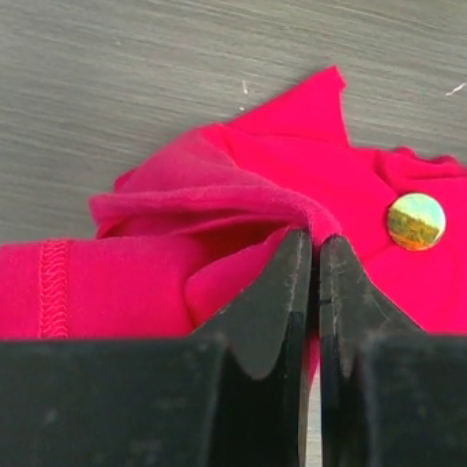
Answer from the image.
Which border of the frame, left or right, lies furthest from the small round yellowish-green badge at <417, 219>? left
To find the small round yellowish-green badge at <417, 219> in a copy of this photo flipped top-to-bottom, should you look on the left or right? right
